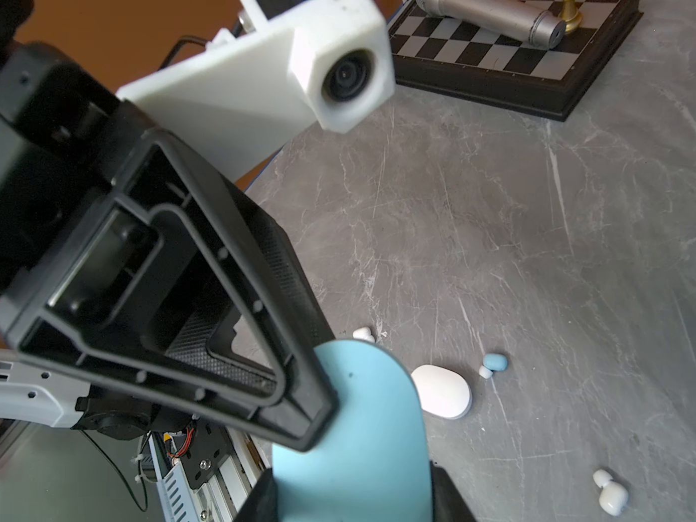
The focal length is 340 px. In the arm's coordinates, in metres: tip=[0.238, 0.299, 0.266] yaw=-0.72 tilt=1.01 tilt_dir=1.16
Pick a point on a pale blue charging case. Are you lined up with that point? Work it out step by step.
Pale blue charging case: pixel (354, 469)
Where the gripper would land if it went straight down: (358, 486)
Offset right in the image ≈ 0.007 m
Offset up in the image ≈ 0.004 m
Image right, in the arm's axes = (cos(yaw), sin(yaw)) = (cos(-0.72), sin(-0.72)) = (0.752, -0.659)
Image up, in the arm's axes = (-sin(yaw), cos(yaw)) = (0.659, 0.752)
Move = offset right × image right + offset up × image up = 0.007 × (0.752, -0.659) + 0.004 × (0.659, 0.752) = (0.008, -0.002) m
New position = tip + move = (0.238, 0.299) + (0.008, -0.002) = (0.246, 0.297) m
Distance to move = √(0.008² + (-0.002)²) = 0.008 m
Lined up (within 0.02 m)? 0.008 < 0.02, so yes
